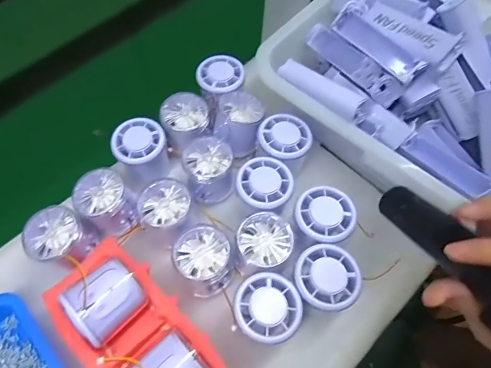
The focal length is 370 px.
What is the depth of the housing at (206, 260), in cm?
36.2
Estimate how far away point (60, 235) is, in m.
0.354
